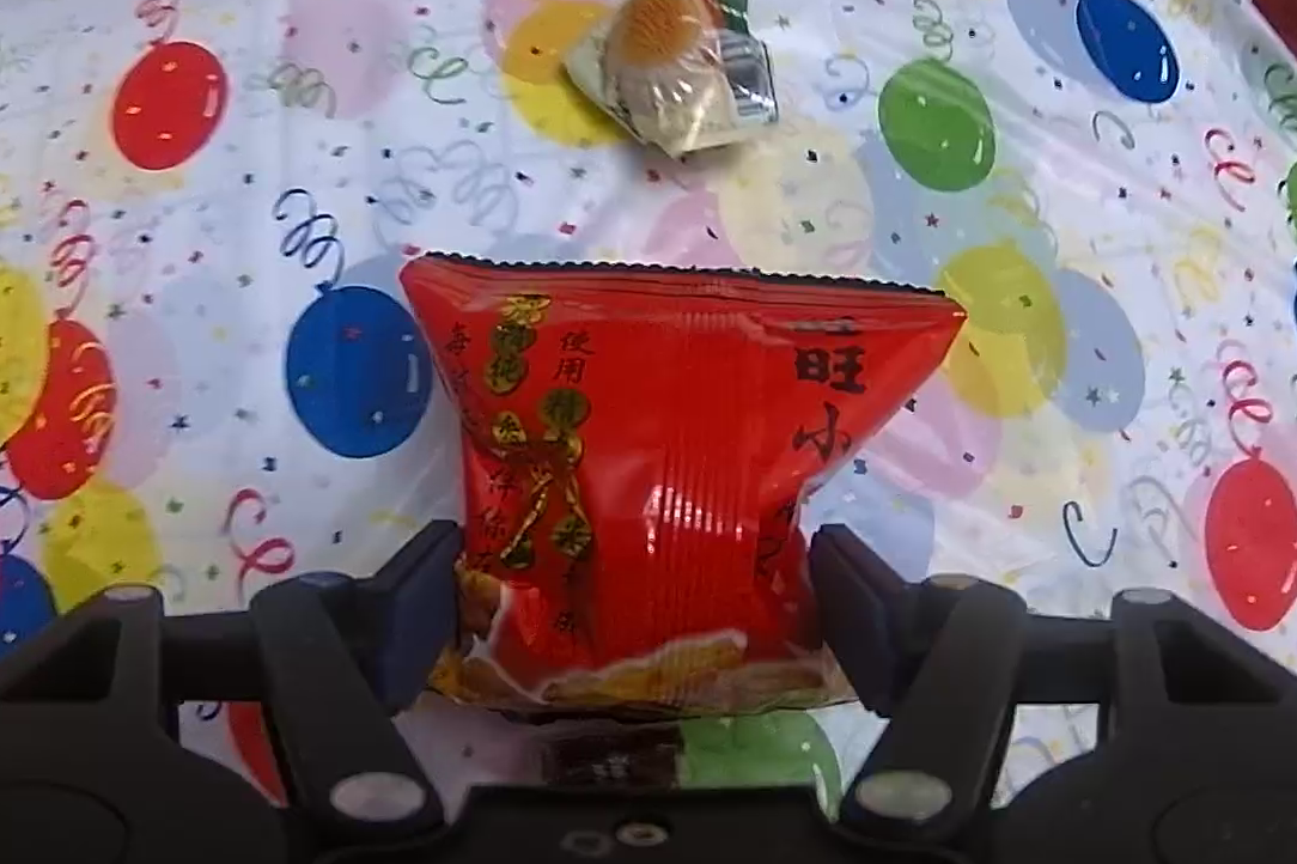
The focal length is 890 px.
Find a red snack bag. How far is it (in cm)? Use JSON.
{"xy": [652, 423], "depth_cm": 13.3}
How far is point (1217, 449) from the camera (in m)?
0.224
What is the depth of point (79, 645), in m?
0.076
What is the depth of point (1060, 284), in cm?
23.8
